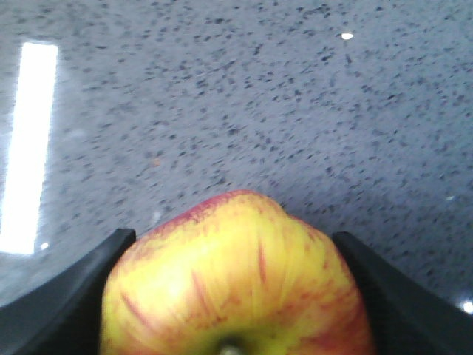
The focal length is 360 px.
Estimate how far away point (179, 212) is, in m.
0.167
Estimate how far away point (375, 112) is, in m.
0.169
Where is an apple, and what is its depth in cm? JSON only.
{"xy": [233, 277], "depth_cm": 8.0}
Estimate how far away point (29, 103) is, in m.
0.168
